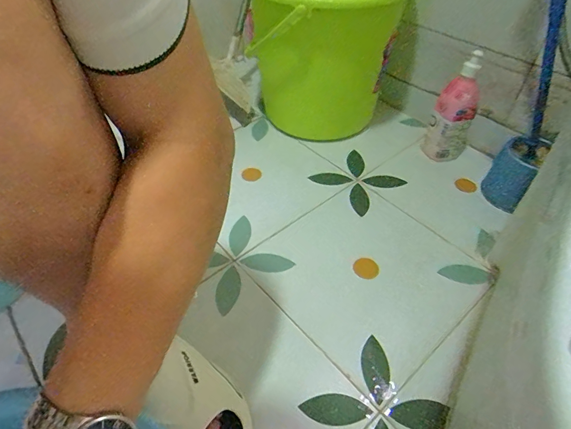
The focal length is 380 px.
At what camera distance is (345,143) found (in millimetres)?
836

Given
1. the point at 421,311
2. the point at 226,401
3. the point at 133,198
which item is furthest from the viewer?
the point at 421,311

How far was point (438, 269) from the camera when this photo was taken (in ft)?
1.985

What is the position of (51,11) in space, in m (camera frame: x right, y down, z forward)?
(-0.104, -0.090, 0.167)

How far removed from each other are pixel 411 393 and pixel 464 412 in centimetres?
6.2

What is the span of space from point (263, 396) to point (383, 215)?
375 mm

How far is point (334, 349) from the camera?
1.696 ft

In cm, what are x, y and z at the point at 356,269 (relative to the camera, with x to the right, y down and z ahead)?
(11.4, 8.8, 60.7)

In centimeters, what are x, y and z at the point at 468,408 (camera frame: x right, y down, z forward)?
(22.0, 23.4, 45.4)

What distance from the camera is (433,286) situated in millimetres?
585

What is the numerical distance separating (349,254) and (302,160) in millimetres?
245

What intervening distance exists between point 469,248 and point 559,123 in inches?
10.56

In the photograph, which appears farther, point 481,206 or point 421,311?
point 481,206

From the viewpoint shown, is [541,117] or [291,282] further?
[541,117]

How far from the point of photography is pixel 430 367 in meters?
0.496

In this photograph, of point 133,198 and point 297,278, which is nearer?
point 133,198

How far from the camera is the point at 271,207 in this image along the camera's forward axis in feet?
2.335

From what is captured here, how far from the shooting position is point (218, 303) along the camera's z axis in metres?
0.553

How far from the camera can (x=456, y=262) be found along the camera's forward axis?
60.9cm

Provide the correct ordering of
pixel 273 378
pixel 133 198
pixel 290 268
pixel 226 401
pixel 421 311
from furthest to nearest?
pixel 290 268
pixel 421 311
pixel 273 378
pixel 226 401
pixel 133 198

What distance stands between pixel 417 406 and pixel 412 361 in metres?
0.057

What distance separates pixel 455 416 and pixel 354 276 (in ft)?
0.748

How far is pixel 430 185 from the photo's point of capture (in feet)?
2.439
